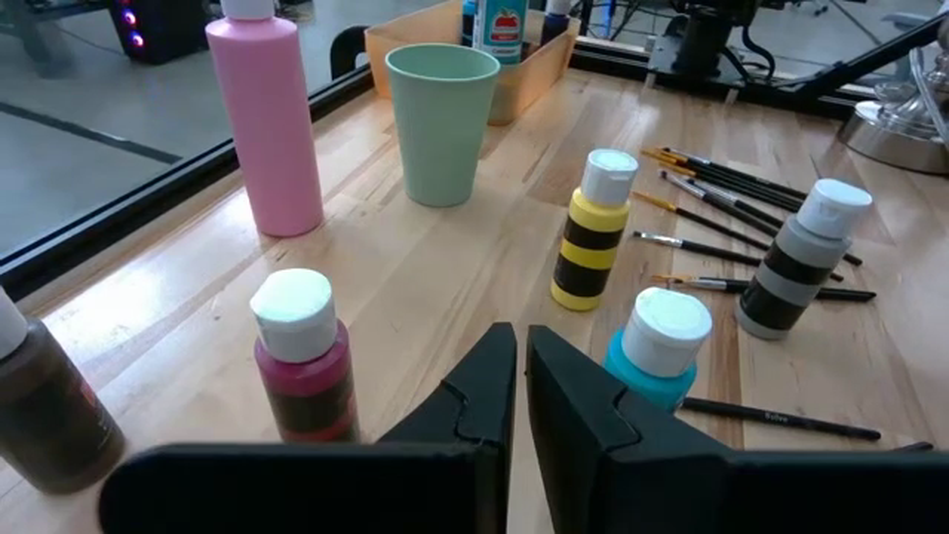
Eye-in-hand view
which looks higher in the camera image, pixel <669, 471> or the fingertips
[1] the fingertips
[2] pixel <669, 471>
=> 1
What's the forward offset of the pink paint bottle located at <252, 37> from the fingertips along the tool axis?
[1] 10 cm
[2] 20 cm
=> 2
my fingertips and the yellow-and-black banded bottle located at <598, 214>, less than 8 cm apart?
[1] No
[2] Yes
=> 1
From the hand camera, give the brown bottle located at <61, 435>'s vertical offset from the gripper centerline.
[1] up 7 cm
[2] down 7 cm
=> 2
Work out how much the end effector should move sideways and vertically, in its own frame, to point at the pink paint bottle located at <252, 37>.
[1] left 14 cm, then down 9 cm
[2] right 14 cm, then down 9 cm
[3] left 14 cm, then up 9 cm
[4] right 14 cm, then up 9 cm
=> 3
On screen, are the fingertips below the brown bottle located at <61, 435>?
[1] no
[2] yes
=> 1
